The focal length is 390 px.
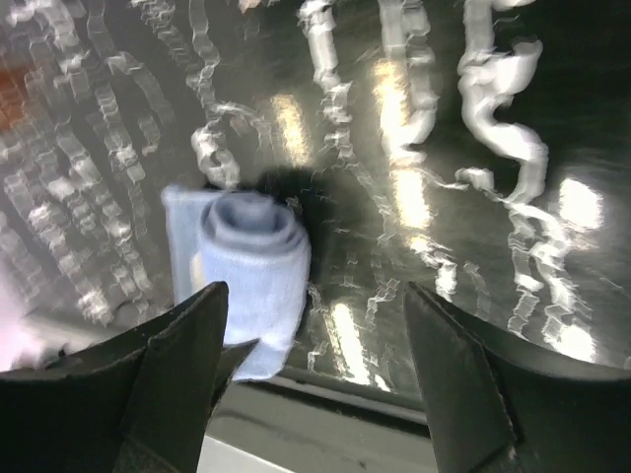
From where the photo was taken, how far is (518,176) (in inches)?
6.57

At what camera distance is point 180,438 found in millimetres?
98

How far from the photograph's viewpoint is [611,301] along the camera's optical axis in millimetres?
172

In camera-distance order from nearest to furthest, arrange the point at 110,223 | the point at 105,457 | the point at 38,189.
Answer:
the point at 105,457, the point at 110,223, the point at 38,189

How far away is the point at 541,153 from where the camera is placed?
0.158 metres

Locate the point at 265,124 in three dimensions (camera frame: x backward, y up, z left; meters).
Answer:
(-0.219, 0.066, 0.030)

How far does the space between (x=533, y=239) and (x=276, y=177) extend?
142 millimetres

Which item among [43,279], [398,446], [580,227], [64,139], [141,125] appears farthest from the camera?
[43,279]

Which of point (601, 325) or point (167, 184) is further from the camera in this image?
point (167, 184)

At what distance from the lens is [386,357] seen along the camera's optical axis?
0.263 meters

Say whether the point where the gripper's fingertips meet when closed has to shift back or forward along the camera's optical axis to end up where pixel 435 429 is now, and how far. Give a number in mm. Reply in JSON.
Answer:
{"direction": "back", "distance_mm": 39}

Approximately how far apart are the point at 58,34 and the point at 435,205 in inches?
11.10

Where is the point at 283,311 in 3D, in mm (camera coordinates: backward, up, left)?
(-242, -45, 23)

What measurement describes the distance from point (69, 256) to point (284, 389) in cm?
29.6

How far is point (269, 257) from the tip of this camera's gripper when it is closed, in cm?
6.5

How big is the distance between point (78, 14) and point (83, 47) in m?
0.021

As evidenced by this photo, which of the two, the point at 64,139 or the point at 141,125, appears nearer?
the point at 141,125

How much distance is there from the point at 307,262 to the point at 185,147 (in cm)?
11.4

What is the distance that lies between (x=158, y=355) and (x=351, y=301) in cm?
17.9

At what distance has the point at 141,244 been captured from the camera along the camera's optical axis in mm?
350

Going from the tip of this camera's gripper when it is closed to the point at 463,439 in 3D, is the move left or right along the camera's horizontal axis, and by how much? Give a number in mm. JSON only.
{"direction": "right", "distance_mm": 35}

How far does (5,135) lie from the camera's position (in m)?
0.376

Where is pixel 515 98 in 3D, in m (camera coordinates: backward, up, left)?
(-0.153, 0.057, -0.078)

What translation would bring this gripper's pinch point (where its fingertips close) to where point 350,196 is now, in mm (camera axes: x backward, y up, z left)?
(-65, 44, -19)

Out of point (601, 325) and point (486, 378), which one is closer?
point (486, 378)

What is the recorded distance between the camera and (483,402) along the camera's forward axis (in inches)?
3.07

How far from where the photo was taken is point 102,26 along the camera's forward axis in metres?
0.243
